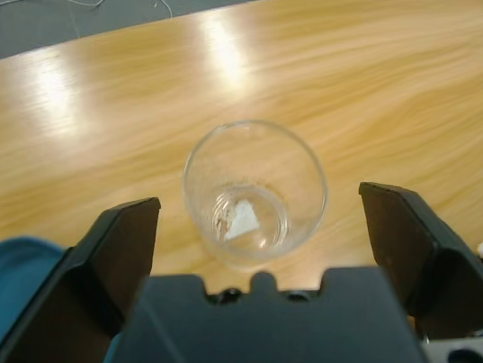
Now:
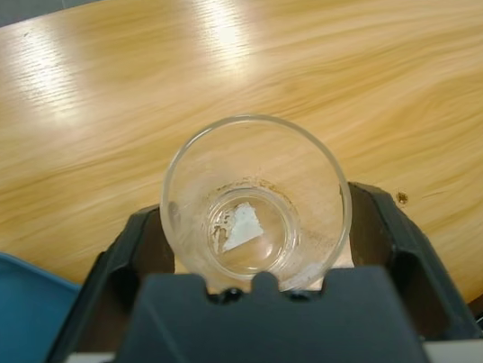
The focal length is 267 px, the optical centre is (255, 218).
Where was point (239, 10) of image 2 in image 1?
[241, 36]
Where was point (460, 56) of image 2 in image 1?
[433, 72]
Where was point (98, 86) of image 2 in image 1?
[119, 100]
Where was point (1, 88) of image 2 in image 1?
[36, 101]
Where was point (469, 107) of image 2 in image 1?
[441, 116]
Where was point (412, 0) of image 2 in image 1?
[390, 25]
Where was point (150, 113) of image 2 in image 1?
[163, 122]
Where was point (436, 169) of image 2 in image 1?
[411, 170]
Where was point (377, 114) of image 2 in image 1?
[358, 123]
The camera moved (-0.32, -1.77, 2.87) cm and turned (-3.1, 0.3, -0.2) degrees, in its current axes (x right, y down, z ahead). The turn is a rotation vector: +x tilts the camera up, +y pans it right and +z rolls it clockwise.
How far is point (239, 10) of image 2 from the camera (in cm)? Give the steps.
Match in image 1: (241, 36)
Lens distortion: small
Corrected for the turn = (241, 36) rotated by (3.1, -0.3, 0.2) degrees = (240, 14)
Parallax in y = 14 - 10 = 4 px, too small to triangulate
Depth by eye ≈ 22.3 cm
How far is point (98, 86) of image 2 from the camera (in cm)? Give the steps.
Match in image 1: (119, 100)
Lens distortion: small
Corrected for the turn = (119, 100) rotated by (3.1, -0.3, 0.2) degrees = (114, 81)
Parallax in x = 114 - 98 = 16 px
Pixels from centre = 114 - 255 = -141 px
Depth = (focal length · move right - pixels from centre · move ahead) / parallax = (267 · (-0.32) - (-141) · 2.87) / 16 = (-85.44 - (-404.67)) / 16 = 319.23 / 16 = 20.0 cm
